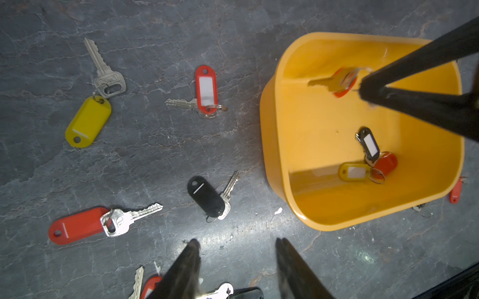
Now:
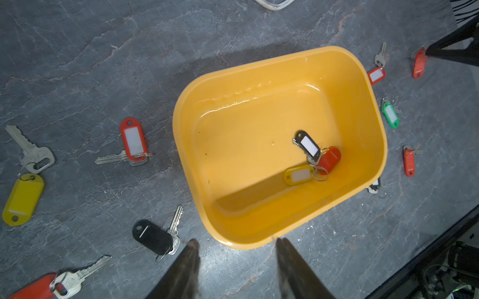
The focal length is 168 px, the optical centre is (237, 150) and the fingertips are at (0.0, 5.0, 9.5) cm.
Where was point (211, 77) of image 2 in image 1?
[319, 38]
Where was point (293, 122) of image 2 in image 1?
[360, 117]
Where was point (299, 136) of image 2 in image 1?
[363, 132]
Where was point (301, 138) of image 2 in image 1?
[364, 135]
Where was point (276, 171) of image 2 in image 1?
[334, 162]
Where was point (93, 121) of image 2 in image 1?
[170, 59]
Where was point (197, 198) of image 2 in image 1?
[274, 163]
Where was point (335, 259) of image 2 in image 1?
[367, 266]
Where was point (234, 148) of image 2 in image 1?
[300, 127]
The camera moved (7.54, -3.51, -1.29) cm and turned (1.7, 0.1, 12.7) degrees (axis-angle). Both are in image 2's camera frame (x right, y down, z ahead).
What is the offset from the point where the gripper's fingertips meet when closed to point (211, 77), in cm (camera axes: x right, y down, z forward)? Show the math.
In image 1: (319, 38)
Lens distortion: small
Without the rotation = (319, 38) rotated by (-1.7, -0.1, -12.7) degrees = (291, 30)
Shift in x = 291 - 211 = 80 px
Pixels from centre = 291 - 237 = 54 px
Depth = (focal length * move right - pixels from centre * move ahead) / shift = (168 * 7.54 - 54 * (-1.29)) / 80 = (1266.72 - (-69.66)) / 80 = 1336.38 / 80 = 16.7 cm
Right of the camera: about -2.6 cm
Down from the camera: about -6.9 cm
Offset = (right, down, depth) - fingertips = (-2.6, -6.9, 16.7) - (0.0, 5.0, 9.5) = (-2.6, -11.9, 7.2) cm
Between the fingers? no
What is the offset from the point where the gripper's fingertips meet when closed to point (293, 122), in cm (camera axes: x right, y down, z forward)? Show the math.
In image 1: (360, 117)
Lens distortion: small
Without the rotation = (360, 117) rotated by (-1.7, -0.1, -12.7) degrees = (349, 96)
Shift in x = 349 - 293 = 56 px
Pixels from centre = 349 - 237 = 112 px
Depth = (focal length * move right - pixels from centre * move ahead) / shift = (168 * 7.54 - 112 * (-1.29)) / 56 = (1266.72 - (-144.48)) / 56 = 1411.2 / 56 = 25.2 cm
Right of the camera: about 8.4 cm
Down from the camera: about -4.0 cm
Offset = (right, down, depth) - fingertips = (8.4, -4.0, 25.2) - (0.0, 5.0, 9.5) = (8.4, -9.0, 15.7) cm
Between the fingers? no
